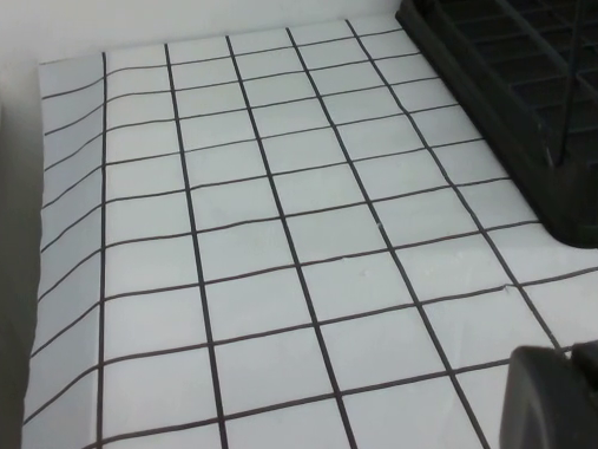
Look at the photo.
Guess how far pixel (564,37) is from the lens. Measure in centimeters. 52.9 cm
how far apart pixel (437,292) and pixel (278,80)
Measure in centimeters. 24.2 cm
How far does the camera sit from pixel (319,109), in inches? 19.4 in
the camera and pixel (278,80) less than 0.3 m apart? no
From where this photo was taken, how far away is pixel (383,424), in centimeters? 29.2 cm
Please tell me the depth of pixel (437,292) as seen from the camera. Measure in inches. 13.7 in
